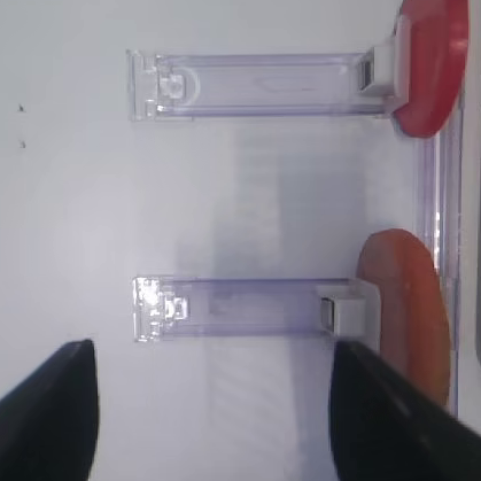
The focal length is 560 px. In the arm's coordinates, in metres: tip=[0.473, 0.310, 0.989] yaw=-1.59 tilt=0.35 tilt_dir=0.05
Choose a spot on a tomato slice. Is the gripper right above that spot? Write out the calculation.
Tomato slice: pixel (431, 57)
Going straight down, the gripper lands at: (218, 272)
Error right in the image: about 0.097 m
Error up in the image: about 0.105 m
Image right, in the arm's axes = (cos(yaw), sin(yaw)) = (cos(-1.59), sin(-1.59)) = (-0.019, -1.000)
Image up, in the arm's axes = (-sin(yaw), cos(yaw)) = (1.000, -0.019)
Move = error right * image right + error up * image up = 0.097 * (-0.019, -1.000) + 0.105 * (1.000, -0.019) = (0.103, -0.099) m
Target = tip + move = (0.473, 0.310) + (0.103, -0.099) = (0.576, 0.211) m
Distance to move = sqrt(0.103^2 + (-0.099)^2) = 0.143 m
Lined up (within 0.02 m)? 0.143 >= 0.02, so no
